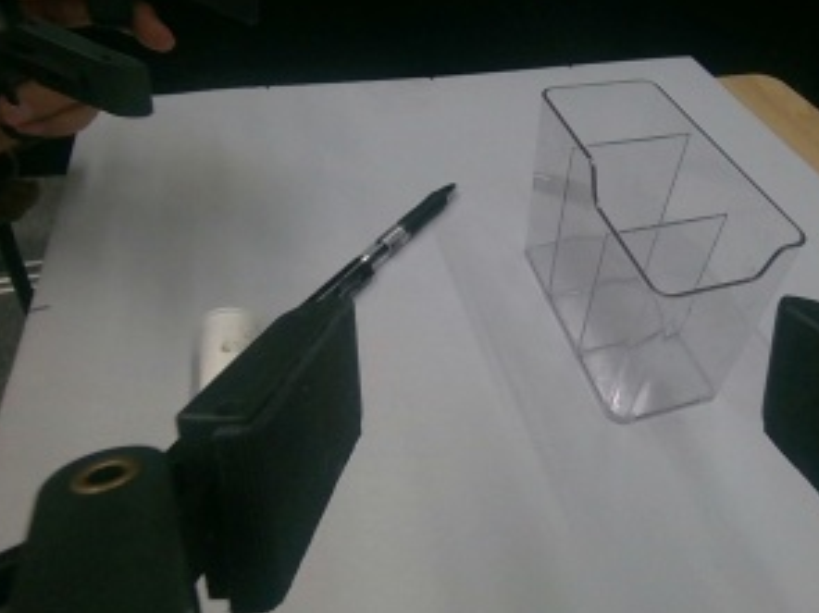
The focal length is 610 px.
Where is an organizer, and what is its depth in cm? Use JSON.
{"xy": [662, 248], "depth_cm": 26.8}
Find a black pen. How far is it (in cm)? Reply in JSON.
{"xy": [353, 275], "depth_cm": 32.3}
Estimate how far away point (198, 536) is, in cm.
6.3
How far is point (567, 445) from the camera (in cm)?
27.2
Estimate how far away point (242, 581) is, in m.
0.07
